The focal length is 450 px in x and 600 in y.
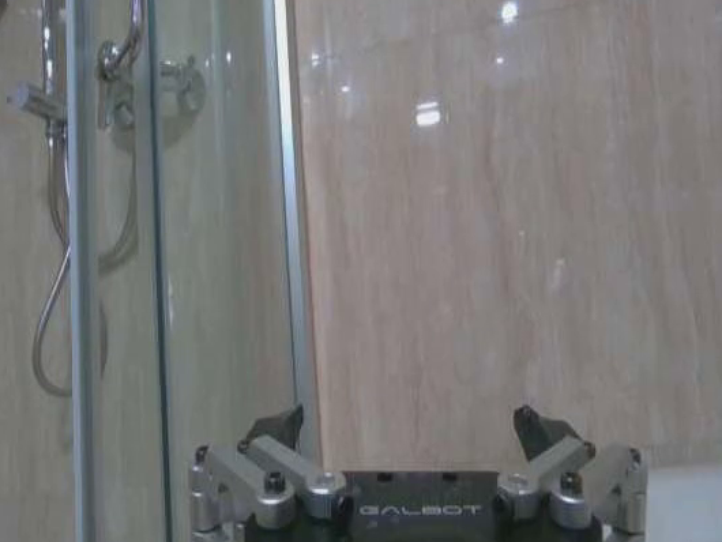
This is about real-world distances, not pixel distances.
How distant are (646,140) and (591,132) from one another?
0.296ft

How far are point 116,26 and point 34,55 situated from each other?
27.60 inches

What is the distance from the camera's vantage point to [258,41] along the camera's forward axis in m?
0.86

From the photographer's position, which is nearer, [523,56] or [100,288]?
[100,288]

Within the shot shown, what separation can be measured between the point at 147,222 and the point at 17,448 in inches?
28.46

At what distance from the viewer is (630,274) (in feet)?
2.37

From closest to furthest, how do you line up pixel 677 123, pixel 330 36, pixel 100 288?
1. pixel 100 288
2. pixel 677 123
3. pixel 330 36

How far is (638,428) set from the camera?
722mm

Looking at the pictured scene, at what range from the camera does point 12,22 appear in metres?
1.01

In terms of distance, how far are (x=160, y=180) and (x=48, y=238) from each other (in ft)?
2.06

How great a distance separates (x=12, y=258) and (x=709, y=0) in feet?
4.50

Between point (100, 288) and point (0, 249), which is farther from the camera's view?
point (0, 249)

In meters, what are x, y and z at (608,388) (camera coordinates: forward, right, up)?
(0.734, 0.424, -0.152)

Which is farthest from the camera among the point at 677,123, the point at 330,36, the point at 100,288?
the point at 330,36

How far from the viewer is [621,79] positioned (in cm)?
74.6

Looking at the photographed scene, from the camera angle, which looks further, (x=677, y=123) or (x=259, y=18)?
(x=259, y=18)

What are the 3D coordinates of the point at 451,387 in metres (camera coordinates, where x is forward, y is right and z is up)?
(0.780, 0.159, -0.156)

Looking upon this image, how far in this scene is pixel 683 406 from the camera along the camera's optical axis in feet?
2.34

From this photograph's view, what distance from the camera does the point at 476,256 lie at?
0.78m

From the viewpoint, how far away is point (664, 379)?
28.25 inches

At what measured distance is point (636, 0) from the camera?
749 mm

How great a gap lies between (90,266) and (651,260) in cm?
79.4

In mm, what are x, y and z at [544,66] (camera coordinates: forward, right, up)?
(775, 325, 273)
